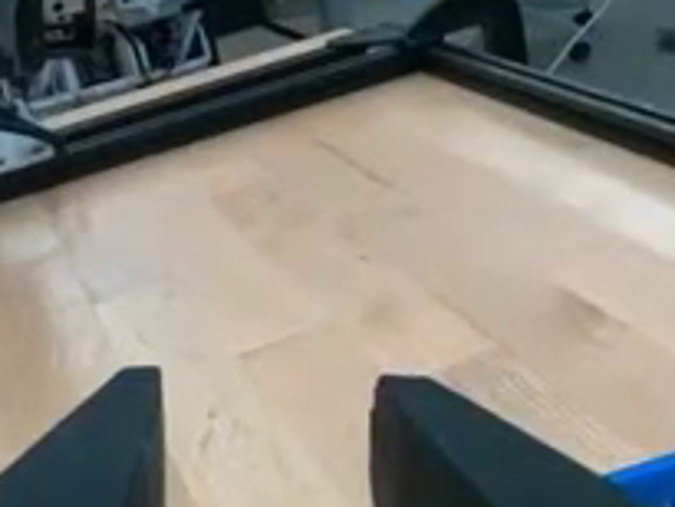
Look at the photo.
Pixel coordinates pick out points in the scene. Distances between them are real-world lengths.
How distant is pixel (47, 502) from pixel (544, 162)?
roughly 22.0 in
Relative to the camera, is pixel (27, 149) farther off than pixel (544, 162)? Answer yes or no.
yes
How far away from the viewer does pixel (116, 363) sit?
roughly 19.1 in
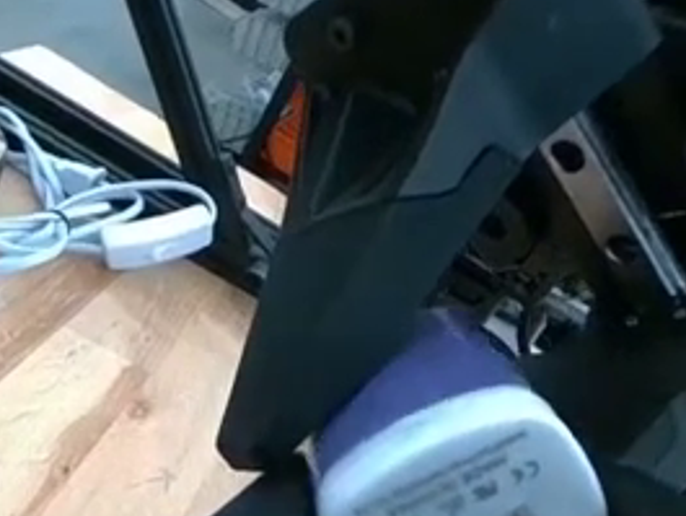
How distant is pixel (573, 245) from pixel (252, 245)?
roughly 14.1 in
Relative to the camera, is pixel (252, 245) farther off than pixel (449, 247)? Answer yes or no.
yes
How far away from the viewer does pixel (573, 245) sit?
roughly 6.3 in
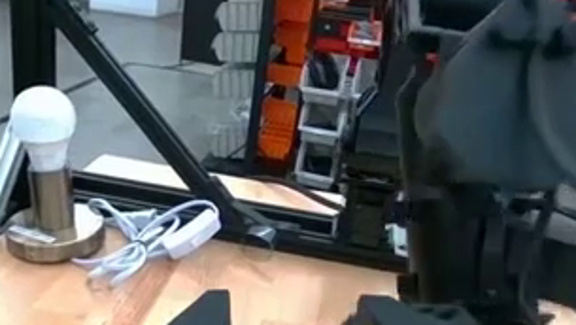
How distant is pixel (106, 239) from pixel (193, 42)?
roughly 162.2 in
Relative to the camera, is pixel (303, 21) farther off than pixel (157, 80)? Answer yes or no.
no
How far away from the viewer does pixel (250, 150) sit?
roughly 111.6 in
